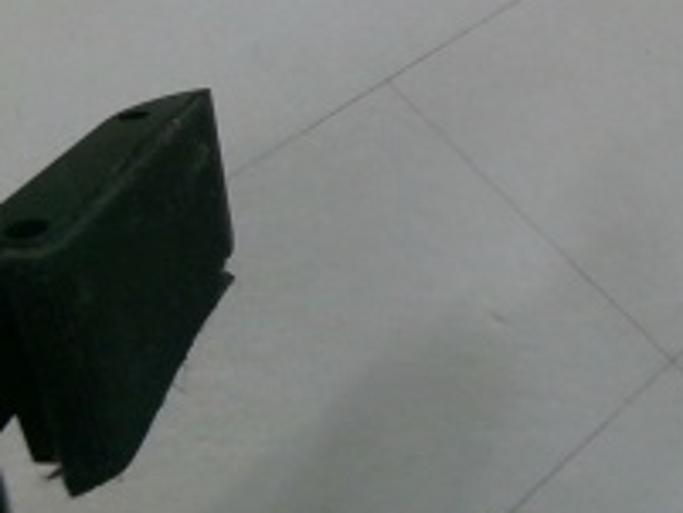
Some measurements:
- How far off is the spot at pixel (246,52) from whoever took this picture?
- 18.7 centimetres
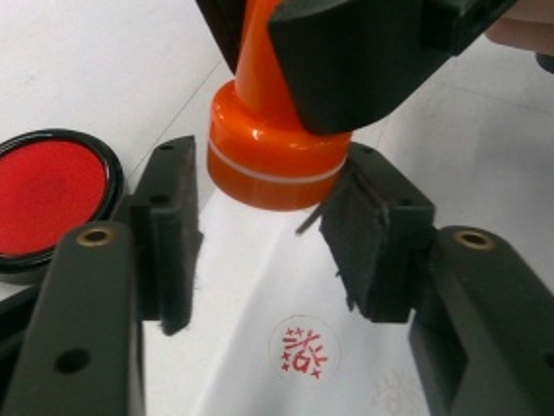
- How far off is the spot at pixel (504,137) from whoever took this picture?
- 20.3 centimetres
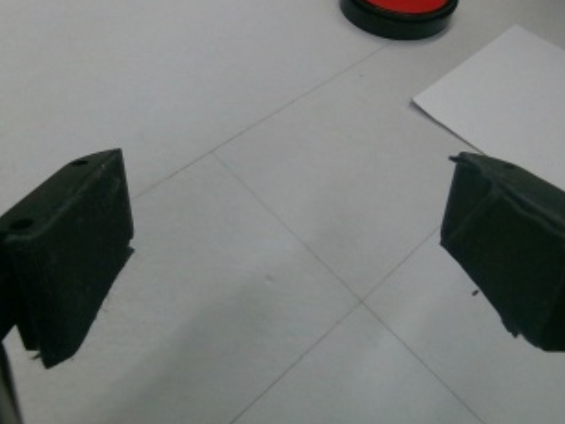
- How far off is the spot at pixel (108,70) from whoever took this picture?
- 20.5 centimetres
